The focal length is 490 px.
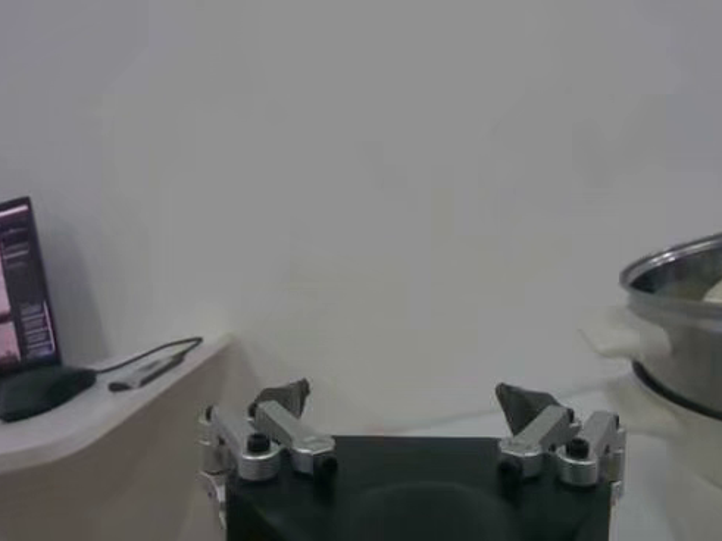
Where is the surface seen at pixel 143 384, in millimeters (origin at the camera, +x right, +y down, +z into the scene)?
(-228, 120, 518)

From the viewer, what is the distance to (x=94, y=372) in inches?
23.59

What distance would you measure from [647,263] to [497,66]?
1.200ft

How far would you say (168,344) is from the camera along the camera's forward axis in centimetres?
70.9

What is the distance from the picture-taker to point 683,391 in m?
0.306

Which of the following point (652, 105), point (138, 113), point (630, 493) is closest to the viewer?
point (630, 493)

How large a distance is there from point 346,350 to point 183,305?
0.847 ft

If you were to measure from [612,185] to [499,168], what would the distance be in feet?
0.512

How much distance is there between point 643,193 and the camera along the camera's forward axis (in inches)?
25.18

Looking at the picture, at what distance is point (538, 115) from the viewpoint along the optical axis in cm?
64.8

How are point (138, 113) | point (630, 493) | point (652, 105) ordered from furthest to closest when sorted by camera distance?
point (138, 113) > point (652, 105) > point (630, 493)

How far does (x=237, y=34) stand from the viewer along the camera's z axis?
2.274ft

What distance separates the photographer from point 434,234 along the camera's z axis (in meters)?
0.684

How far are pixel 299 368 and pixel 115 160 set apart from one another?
16.28 inches

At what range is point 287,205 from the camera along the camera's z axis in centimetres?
70.9

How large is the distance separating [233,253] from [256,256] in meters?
0.036

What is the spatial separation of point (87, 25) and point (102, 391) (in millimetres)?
535

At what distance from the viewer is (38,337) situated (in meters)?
0.718

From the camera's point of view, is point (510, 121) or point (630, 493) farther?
point (510, 121)

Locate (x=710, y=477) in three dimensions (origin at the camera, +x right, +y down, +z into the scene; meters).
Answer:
(0.232, 0.137, 0.304)

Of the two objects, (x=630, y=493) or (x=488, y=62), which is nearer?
(x=630, y=493)

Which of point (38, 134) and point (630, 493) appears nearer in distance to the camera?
point (630, 493)

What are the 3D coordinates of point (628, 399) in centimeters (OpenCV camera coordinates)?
(20.6, 9.9, 35.9)
